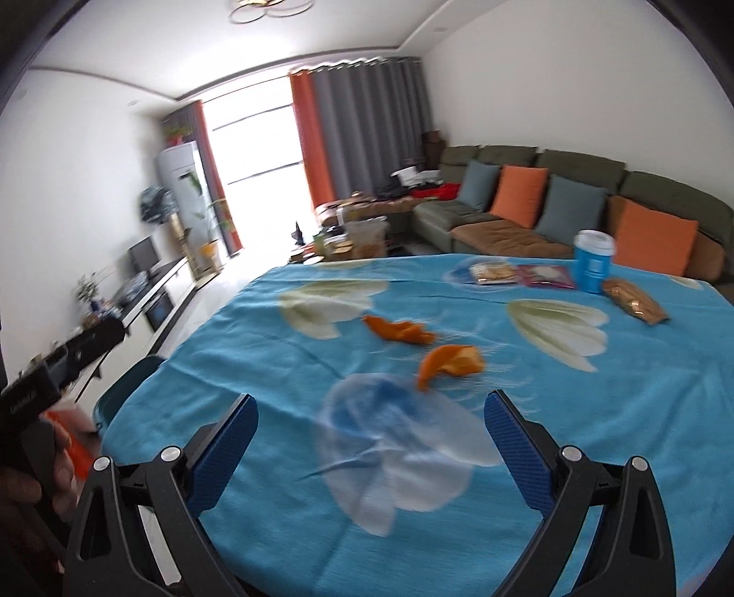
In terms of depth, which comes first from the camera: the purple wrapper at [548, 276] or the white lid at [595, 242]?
The white lid
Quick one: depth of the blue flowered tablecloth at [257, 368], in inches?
About 10.9 inches
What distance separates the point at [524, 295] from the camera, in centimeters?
About 31.0 centimeters
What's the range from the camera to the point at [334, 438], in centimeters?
About 19.6 centimeters
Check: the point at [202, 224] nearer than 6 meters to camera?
Yes
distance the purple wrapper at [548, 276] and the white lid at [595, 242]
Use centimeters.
About 8.6 centimeters
